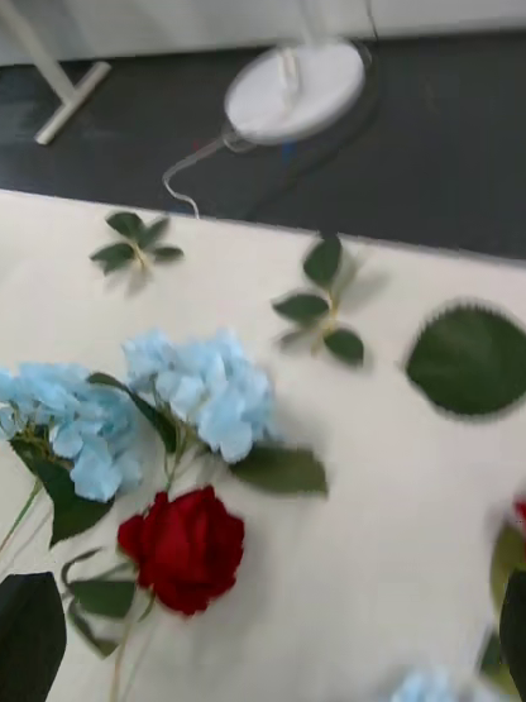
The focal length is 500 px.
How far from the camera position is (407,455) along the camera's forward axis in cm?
37.3

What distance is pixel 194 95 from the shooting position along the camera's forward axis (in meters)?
2.16

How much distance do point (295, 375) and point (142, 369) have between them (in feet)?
0.43

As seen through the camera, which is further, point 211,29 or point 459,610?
point 211,29

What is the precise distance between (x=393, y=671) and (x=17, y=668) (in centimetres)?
29.9

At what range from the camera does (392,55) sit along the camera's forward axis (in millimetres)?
1812

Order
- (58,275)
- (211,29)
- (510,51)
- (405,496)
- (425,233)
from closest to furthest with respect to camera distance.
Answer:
(405,496) < (58,275) < (425,233) < (510,51) < (211,29)

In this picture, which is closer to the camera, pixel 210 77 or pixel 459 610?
pixel 459 610

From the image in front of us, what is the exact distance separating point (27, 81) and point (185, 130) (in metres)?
1.53

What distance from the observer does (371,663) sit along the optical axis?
1.045 ft

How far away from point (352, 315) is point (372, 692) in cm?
28.3

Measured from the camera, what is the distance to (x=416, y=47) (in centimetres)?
178.1

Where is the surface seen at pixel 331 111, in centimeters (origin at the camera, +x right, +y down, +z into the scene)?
(24.2, -84.0, 171.8)

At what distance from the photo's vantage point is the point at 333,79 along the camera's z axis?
1.79m

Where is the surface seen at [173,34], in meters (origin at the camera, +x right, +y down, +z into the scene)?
(-0.413, -1.466, 2.262)

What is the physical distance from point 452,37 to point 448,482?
1.93m

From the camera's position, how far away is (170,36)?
2.28m

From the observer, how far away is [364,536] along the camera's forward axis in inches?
14.04

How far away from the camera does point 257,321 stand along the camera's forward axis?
19.18 inches

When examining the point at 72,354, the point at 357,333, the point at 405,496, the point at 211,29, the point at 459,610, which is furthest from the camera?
the point at 211,29

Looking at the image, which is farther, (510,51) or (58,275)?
(510,51)

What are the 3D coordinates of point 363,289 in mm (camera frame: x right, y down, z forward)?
(93, -58, 460)

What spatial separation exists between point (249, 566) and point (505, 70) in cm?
179.3
